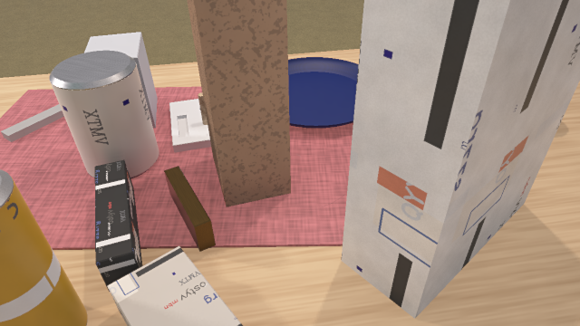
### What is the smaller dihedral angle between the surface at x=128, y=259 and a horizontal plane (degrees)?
89

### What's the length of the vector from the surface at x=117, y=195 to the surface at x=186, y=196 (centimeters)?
6

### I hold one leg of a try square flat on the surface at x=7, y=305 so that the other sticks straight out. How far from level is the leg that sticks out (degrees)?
0

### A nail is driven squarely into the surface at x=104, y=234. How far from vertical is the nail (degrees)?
0

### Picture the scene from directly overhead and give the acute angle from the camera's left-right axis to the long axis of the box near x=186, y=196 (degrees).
60

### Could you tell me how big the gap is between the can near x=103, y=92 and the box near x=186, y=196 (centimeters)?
4

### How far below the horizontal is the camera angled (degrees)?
38

